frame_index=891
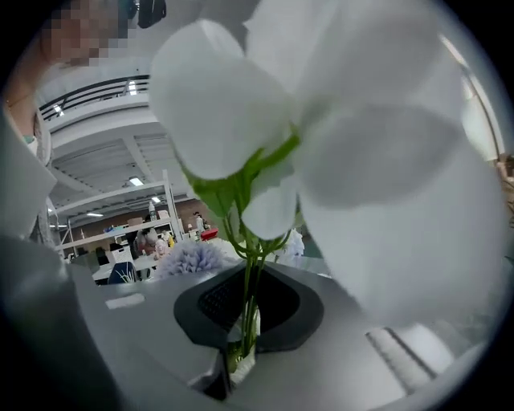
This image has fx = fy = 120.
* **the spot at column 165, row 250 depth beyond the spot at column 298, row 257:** 18.9 in
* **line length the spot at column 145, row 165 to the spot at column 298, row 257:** 130.1 in
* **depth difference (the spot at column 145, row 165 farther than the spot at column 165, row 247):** 40.8 in
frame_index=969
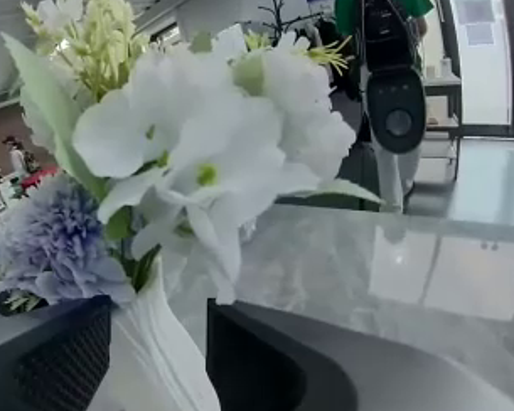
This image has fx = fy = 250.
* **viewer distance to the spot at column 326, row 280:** 17.6 in
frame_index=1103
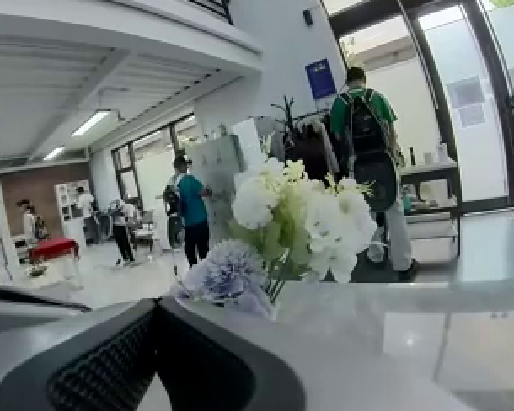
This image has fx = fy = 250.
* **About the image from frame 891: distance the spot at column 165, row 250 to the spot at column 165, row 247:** 1.0 in
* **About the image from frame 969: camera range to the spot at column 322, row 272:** 18.3 in
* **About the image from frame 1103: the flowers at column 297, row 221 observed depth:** 8.7 in
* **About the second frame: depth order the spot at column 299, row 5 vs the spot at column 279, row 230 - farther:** the spot at column 299, row 5
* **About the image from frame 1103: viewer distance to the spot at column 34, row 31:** 39.6 in
